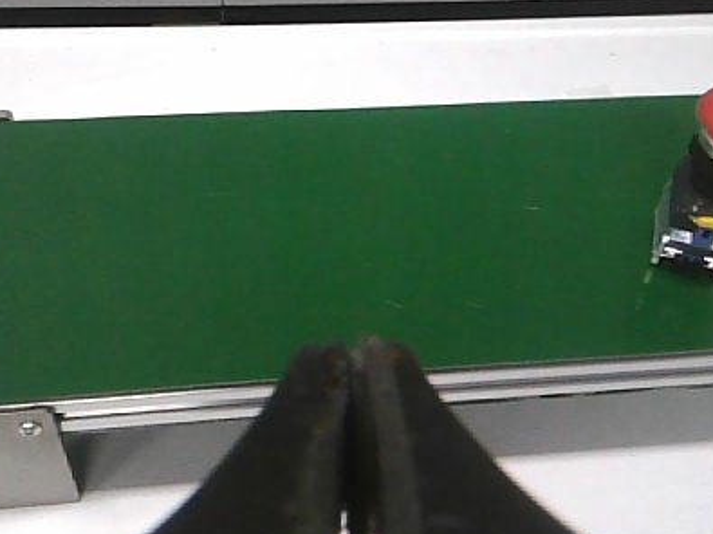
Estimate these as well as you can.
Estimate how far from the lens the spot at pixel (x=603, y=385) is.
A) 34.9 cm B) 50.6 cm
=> A
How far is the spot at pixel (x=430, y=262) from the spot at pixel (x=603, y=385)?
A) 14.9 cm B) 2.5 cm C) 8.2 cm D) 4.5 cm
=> C
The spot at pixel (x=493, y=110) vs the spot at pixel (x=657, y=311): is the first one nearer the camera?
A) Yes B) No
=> B
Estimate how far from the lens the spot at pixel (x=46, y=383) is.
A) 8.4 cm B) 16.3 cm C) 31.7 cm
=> C
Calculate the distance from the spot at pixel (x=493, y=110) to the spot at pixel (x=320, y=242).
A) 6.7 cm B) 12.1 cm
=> B
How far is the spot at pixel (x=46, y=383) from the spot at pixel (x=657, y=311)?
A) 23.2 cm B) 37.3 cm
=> A
